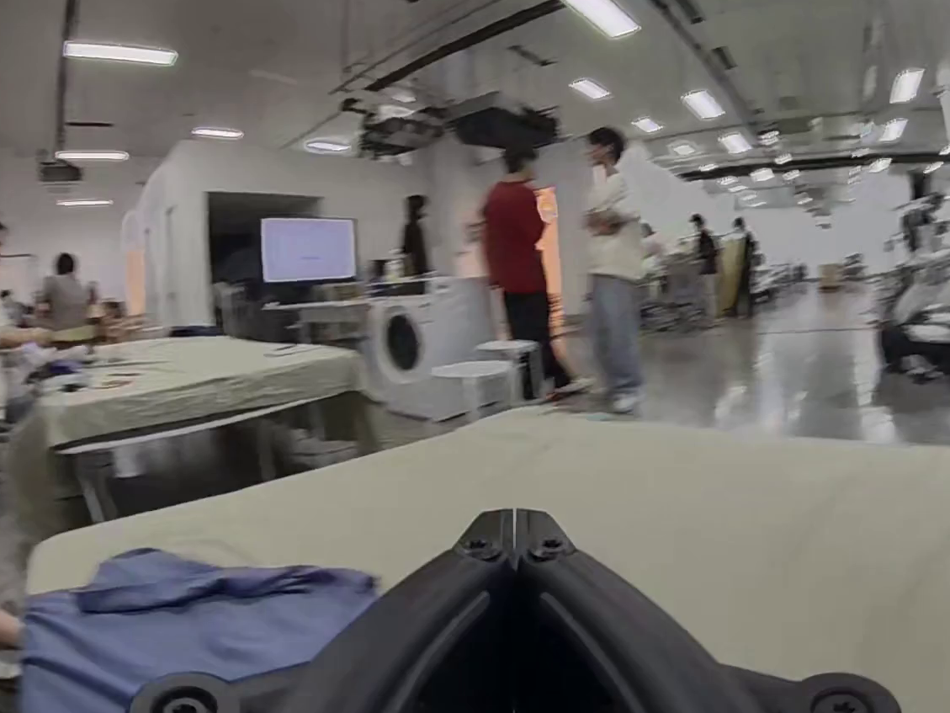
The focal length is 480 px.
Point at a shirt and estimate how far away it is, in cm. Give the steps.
Location: (515, 226)
Edges: (514, 181), (514, 294)
Size in pixels = 294 - 181 = 113 px
Actual size ≈ 70.6 cm
Depth = focal length × actual size / size in pixels = 480 × 70.6 / 113 = 299.9 cm
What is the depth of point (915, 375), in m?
2.68
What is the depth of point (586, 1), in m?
3.85
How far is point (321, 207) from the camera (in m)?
6.96
